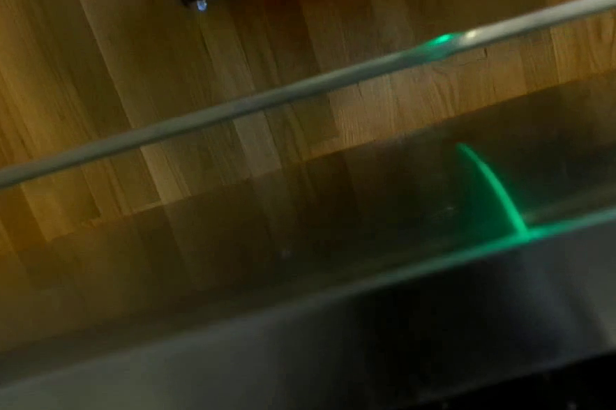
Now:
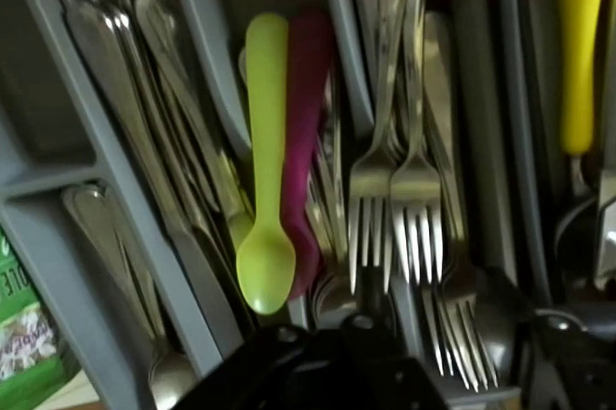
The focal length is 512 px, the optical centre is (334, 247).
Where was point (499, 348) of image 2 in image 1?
moved
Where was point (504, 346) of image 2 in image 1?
on the gripper
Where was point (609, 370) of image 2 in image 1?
on the gripper
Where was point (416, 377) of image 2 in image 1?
on the gripper
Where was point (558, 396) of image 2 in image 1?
on the gripper
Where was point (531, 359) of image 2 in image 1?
on the gripper
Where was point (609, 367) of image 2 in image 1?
on the gripper
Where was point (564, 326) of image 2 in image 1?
on the gripper
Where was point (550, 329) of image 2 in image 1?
on the gripper
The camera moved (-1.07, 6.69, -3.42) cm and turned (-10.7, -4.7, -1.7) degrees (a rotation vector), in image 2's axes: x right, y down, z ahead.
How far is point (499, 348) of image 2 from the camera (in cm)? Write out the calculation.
In image 1: it moved, so can't triangulate
Depth ≈ 15.0 cm
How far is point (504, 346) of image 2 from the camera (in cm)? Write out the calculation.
In image 1: it moves with the camera, so can't triangulate
Depth ≈ 14.5 cm
